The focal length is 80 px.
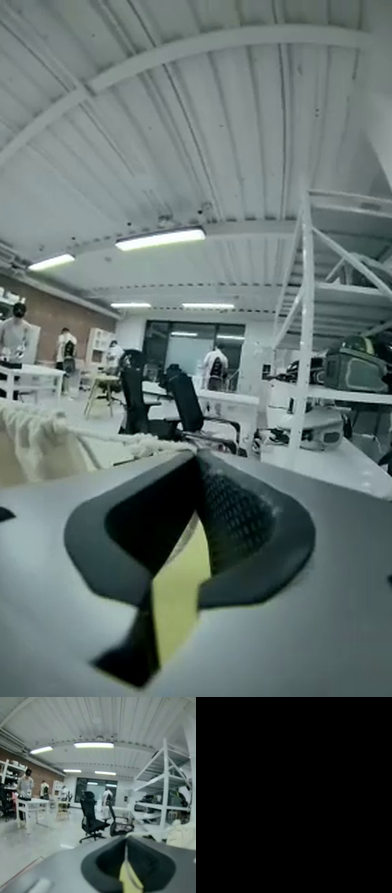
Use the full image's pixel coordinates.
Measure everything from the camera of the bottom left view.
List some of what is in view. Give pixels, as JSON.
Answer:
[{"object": "bag", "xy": [189, 833]}]

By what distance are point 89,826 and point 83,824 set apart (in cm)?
15.8

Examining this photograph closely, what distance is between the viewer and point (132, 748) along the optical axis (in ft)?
6.852

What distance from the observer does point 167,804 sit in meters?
0.816

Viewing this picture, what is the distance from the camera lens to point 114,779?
503.3 cm

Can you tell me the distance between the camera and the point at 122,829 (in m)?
1.356

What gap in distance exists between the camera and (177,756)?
737mm

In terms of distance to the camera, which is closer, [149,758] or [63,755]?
[149,758]

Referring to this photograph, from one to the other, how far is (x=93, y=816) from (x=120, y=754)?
2.742 metres

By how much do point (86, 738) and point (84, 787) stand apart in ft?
10.909

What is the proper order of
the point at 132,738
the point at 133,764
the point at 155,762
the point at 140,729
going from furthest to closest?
the point at 133,764
the point at 132,738
the point at 140,729
the point at 155,762

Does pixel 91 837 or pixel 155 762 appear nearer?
pixel 155 762

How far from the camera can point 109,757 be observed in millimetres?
3413

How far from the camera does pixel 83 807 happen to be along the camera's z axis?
66.29 inches

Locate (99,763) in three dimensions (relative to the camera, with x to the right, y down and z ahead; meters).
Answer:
(0.028, -1.746, 4.324)

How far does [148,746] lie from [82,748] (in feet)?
8.148

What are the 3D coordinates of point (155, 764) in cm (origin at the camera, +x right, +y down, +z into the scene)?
(112.4, -65.4, 124.7)

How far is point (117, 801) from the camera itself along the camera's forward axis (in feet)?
16.266
